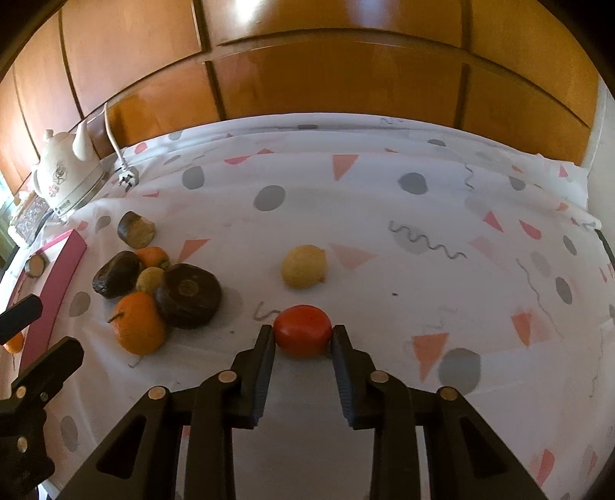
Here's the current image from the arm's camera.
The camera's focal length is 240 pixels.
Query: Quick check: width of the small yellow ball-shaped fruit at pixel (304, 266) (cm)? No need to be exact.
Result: ~3 cm.
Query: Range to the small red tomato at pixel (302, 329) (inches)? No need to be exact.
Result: ~4 in.
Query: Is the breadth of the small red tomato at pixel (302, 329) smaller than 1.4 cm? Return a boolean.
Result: False
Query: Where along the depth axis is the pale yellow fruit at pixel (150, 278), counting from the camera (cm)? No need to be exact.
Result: ~14 cm.
